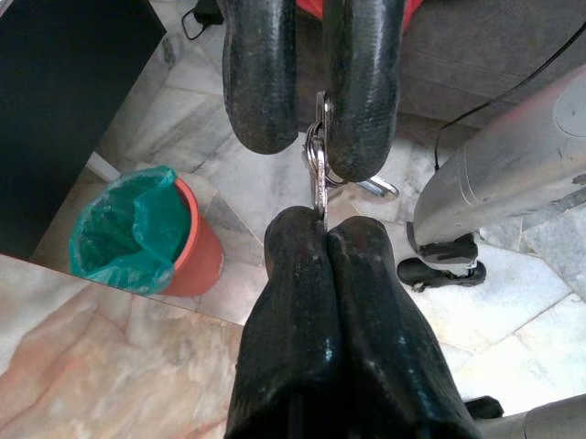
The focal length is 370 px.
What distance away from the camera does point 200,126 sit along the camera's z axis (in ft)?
3.65

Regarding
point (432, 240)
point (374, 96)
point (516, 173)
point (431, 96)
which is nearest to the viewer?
point (374, 96)

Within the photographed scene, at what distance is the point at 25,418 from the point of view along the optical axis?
0.24 m

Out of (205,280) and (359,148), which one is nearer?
(359,148)

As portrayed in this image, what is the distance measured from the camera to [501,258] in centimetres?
83.4

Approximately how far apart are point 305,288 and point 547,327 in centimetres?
89.6

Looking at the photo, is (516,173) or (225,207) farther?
(225,207)

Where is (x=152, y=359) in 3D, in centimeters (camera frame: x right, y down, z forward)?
(-14.5, 13.7, 36.7)

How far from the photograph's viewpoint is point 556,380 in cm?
73.2

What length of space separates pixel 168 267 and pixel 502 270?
709 mm

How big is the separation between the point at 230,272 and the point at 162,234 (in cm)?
25.5

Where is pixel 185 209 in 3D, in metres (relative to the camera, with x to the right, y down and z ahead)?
(-0.245, -0.026, 0.802)

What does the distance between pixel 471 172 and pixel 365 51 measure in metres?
0.33

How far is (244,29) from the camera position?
0.259ft

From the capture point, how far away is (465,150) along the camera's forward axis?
37.6cm

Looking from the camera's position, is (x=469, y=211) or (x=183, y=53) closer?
(x=469, y=211)

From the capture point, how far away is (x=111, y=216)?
798 mm

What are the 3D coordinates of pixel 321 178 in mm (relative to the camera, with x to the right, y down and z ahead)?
(7, -12, 105)

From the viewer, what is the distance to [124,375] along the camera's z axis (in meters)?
0.33

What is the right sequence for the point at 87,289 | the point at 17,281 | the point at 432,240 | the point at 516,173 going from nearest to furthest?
the point at 17,281 → the point at 87,289 → the point at 516,173 → the point at 432,240

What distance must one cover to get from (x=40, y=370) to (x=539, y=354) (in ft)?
2.79

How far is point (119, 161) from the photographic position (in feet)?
3.67

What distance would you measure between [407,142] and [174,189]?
1.961ft
